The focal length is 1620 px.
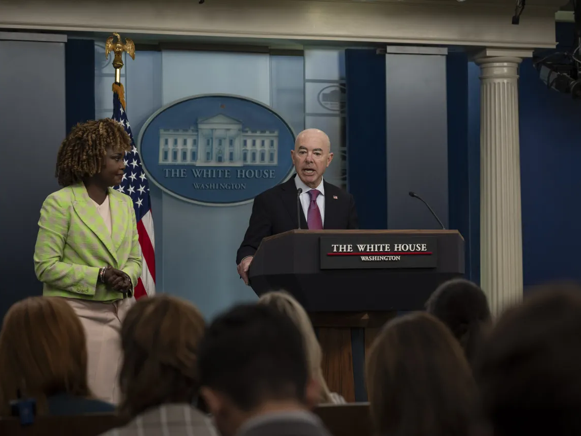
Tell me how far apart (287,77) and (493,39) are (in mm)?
1622

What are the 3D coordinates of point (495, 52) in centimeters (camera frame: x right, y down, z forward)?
(152, -123, 1201)

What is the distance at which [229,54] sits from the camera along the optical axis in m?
12.2

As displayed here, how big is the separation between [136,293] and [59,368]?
5.79 m

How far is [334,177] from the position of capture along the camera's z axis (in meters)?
12.5

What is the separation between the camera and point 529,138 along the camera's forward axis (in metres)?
13.7

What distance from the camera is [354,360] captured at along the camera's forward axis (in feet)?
20.1

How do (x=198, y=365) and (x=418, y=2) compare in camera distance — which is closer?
(x=198, y=365)

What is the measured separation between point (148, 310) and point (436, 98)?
8583 mm

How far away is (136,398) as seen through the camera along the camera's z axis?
9.94 feet

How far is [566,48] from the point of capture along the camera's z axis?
13.7 metres

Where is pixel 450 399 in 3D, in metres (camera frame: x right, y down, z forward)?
(0.28, 0.31, 2.80)

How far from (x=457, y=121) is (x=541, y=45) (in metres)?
0.89

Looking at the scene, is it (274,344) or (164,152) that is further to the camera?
(164,152)

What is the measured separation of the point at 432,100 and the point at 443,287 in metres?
7.09

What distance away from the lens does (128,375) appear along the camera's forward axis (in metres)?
3.17

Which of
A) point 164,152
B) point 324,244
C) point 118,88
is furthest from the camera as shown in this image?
point 164,152

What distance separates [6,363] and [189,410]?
0.99 m

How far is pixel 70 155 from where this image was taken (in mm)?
7362

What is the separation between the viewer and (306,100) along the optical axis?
491 inches

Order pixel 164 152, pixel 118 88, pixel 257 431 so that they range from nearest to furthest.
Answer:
pixel 257 431, pixel 118 88, pixel 164 152

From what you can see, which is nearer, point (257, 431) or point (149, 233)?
point (257, 431)

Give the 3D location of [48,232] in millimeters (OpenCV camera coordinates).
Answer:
(-1054, 62, 7069)
